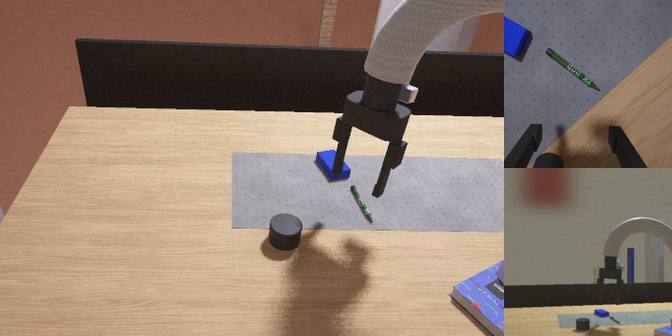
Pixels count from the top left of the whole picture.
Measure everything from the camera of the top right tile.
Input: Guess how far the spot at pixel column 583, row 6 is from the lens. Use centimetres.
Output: 19.3 centimetres.
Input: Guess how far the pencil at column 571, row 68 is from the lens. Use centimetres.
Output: 20.1 centimetres.
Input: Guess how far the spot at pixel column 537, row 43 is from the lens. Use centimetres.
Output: 19.8 centimetres.
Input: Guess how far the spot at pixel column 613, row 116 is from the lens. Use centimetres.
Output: 23.3 centimetres.
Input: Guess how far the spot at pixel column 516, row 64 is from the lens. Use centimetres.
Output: 20.2 centimetres.
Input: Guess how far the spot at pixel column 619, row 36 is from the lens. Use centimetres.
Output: 20.5 centimetres.
